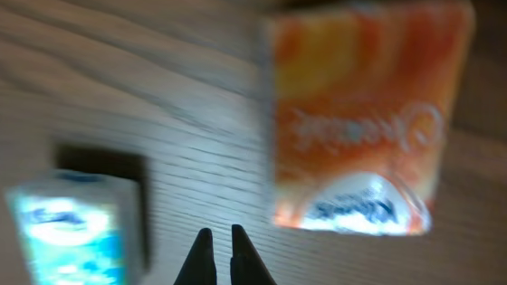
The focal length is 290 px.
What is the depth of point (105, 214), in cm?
12.8
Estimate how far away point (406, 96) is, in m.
0.080
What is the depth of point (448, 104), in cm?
8.0
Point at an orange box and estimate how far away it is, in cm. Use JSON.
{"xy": [368, 55], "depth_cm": 7.8}
